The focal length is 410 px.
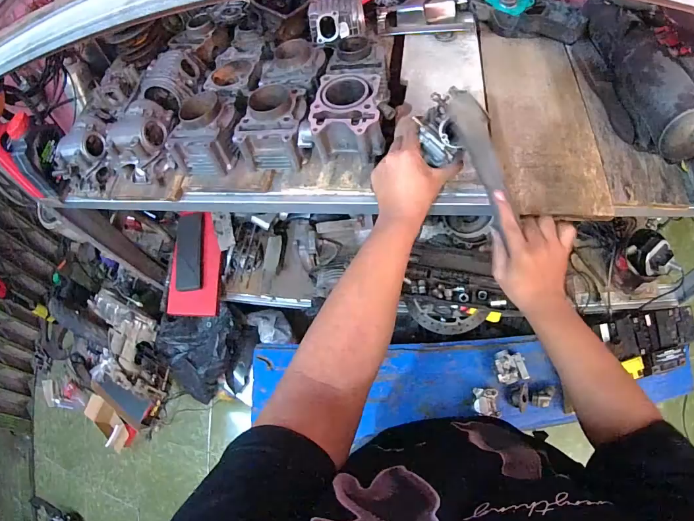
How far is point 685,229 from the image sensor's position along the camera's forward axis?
52.35 inches

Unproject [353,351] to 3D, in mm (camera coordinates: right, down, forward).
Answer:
(5, 93, 410)

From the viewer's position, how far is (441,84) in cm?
63.3

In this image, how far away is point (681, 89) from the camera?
38.3 cm

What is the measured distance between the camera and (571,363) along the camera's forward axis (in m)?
0.42

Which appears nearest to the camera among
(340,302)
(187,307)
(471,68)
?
(340,302)

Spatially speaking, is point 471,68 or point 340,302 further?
point 471,68

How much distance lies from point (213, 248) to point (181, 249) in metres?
0.12

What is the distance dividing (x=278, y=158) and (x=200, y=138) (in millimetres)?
130

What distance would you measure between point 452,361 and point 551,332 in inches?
22.70

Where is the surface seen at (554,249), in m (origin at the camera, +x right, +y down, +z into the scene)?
(0.252, -0.010, 0.452)

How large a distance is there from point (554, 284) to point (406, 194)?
0.22 metres

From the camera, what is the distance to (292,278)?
1.17 metres

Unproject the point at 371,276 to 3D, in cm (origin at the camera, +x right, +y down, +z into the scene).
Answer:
(2.8, 1.8, 45.8)

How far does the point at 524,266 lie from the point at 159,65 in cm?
70.0

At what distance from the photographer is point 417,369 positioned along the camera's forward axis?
1.02 m

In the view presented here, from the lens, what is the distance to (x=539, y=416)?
2.880 ft

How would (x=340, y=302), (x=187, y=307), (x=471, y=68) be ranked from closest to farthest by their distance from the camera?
(x=340, y=302) < (x=471, y=68) < (x=187, y=307)

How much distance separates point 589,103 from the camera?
0.56 meters

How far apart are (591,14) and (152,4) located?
720mm

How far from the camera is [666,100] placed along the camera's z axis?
400 millimetres

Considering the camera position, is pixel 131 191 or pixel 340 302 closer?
pixel 340 302
